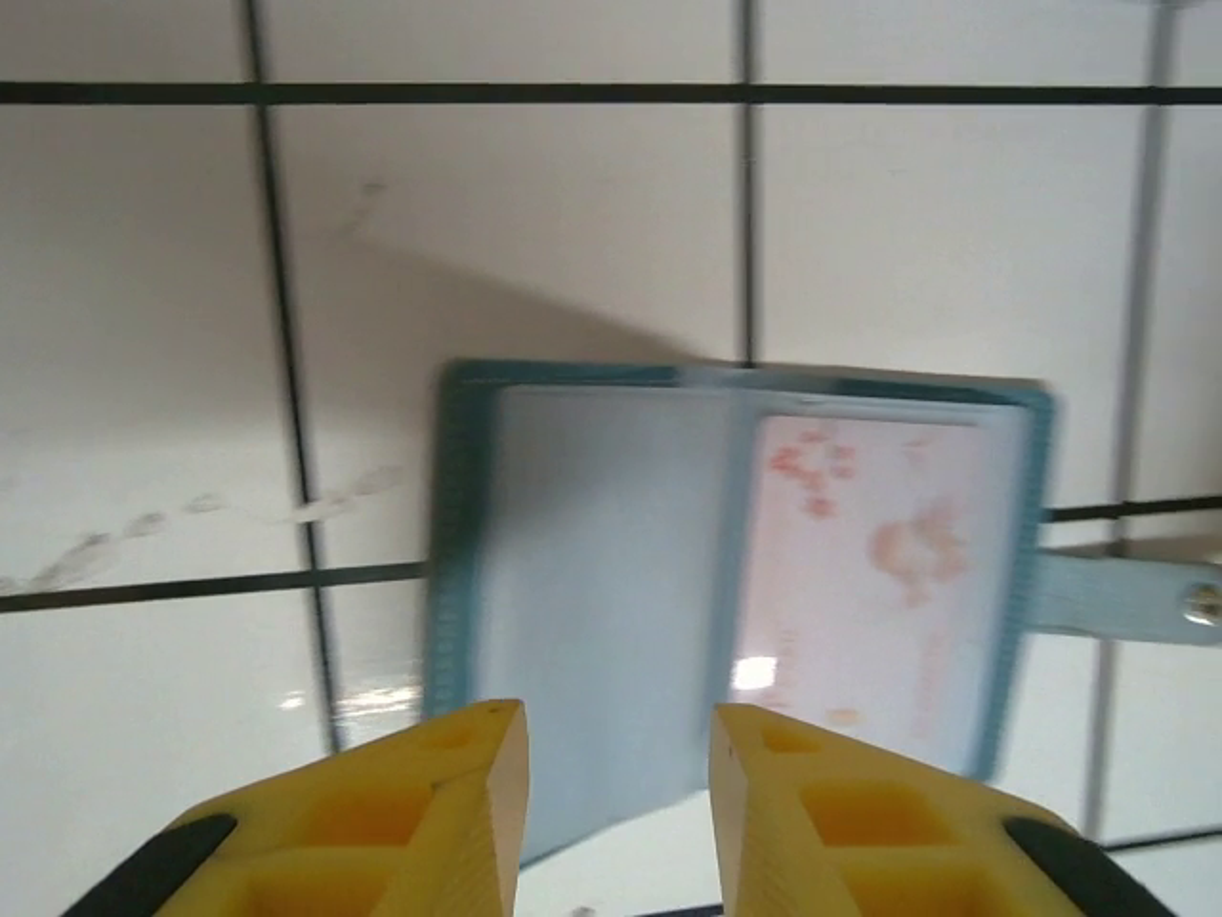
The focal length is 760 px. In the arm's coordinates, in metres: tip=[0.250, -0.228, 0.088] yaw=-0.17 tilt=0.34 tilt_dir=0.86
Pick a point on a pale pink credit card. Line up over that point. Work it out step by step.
Pale pink credit card: pixel (860, 612)
Going straight down, the gripper lands at: (551, 553)
Error right in the picture ≈ 0.076 m
Error up in the picture ≈ -0.018 m
Picture right, in the arm's axes = (cos(yaw), sin(yaw)) = (cos(-0.17), sin(-0.17)) = (0.986, -0.169)
Picture up, in the arm's axes = (-sin(yaw), cos(yaw)) = (0.169, 0.986)
Move = error right × picture right + error up × picture up = 0.076 × (0.986, -0.169) + (-0.018) × (0.169, 0.986) = (0.072, -0.031) m
Target = tip + move = (0.250, -0.228) + (0.072, -0.031) = (0.322, -0.259) m
Distance to move = √(0.072² + (-0.031)²) = 0.078 m
Lined up before the move (within 0.02 m)? 0.078 ≥ 0.02, so no
